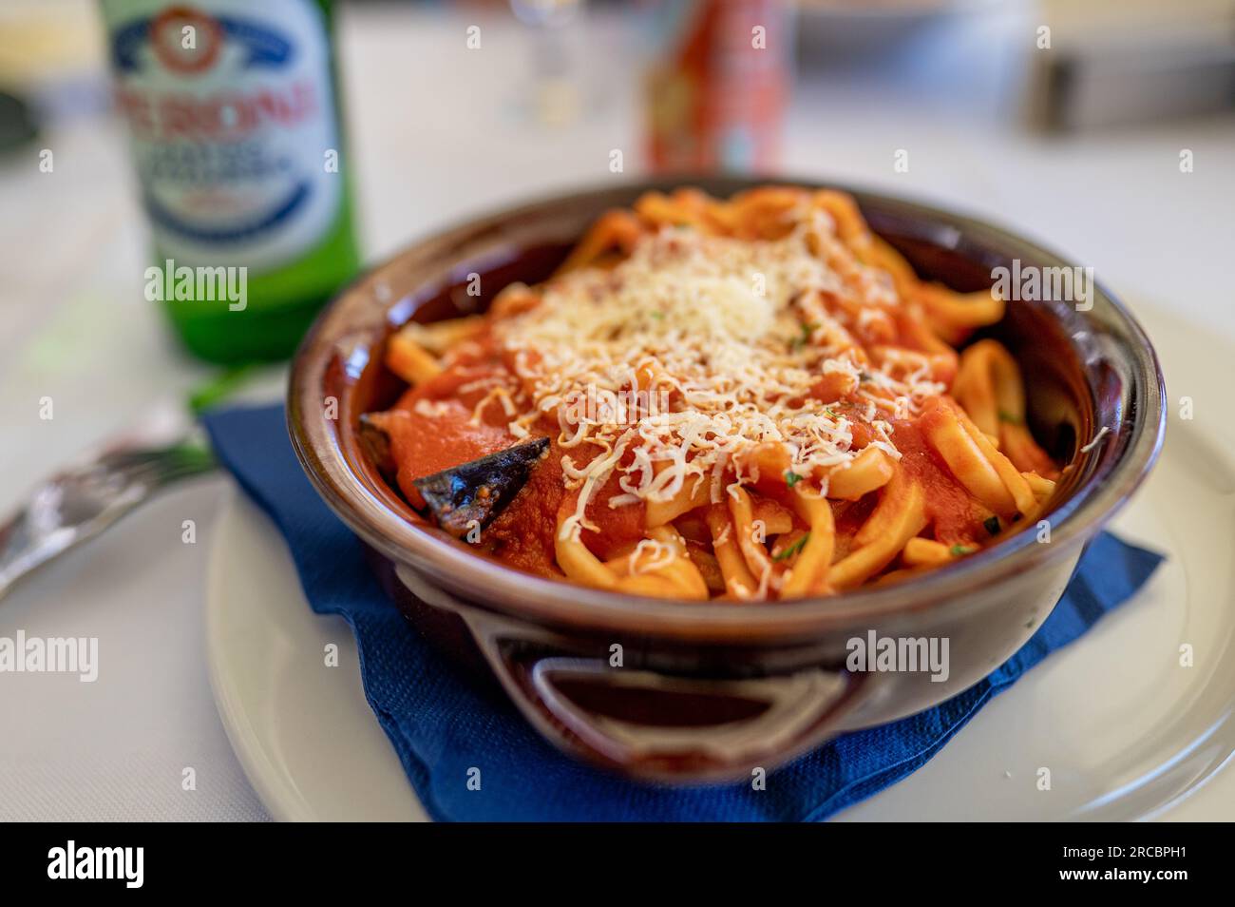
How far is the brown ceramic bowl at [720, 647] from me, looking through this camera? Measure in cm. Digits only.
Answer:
28.8
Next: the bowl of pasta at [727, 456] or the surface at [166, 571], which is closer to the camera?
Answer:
bowl of pasta at [727, 456]
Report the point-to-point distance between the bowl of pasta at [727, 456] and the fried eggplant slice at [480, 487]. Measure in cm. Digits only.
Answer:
4.8
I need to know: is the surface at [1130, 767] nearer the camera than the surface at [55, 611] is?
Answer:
Yes.
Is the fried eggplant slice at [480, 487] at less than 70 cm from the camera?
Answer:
Yes.
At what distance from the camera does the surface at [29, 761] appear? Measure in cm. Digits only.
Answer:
33.7
